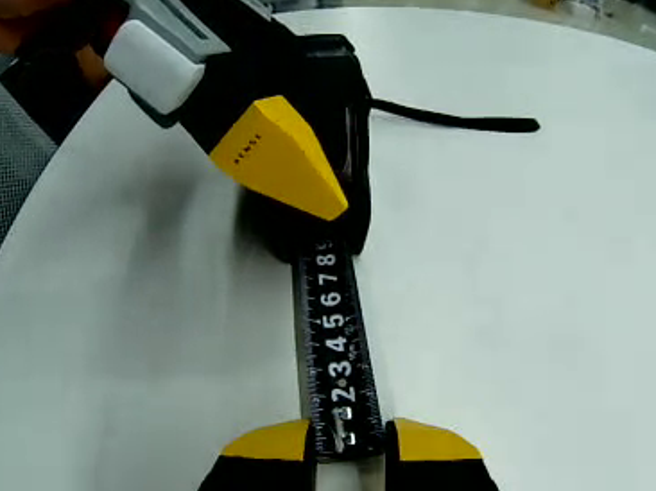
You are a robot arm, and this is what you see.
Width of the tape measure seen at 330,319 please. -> My estimate is 2.3 centimetres.
